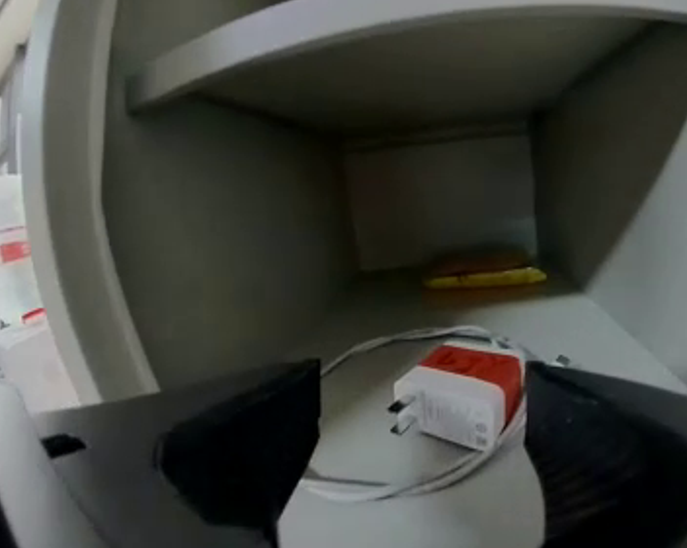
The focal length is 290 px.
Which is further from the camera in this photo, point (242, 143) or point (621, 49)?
point (242, 143)

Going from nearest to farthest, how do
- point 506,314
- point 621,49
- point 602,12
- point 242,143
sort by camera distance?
point 602,12
point 621,49
point 242,143
point 506,314

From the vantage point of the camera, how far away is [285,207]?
0.926 feet

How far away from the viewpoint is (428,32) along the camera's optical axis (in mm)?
102

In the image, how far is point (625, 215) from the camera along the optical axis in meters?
0.15

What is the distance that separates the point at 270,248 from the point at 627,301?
294 mm

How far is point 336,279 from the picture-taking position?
1.283ft

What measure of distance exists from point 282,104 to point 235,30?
0.388 feet

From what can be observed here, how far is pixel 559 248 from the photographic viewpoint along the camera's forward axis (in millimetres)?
291

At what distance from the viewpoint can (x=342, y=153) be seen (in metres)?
0.43

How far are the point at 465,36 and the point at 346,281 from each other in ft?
1.13

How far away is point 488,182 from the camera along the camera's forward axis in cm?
38.1

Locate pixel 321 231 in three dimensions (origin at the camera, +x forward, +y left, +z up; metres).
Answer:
(0.353, 0.027, 0.050)

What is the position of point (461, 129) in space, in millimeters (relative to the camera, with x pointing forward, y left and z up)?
(369, -167, 210)

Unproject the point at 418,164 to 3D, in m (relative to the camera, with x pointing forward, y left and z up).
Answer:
(0.409, -0.109, 0.163)

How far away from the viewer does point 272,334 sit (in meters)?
0.26

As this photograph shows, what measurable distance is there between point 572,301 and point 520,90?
21.0 centimetres

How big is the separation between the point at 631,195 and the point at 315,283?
306 mm

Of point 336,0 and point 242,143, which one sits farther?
point 242,143

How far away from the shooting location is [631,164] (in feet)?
0.41

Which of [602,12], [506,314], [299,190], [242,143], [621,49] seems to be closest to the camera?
[602,12]

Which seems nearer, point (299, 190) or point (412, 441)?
point (412, 441)

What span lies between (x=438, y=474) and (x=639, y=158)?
0.721 feet
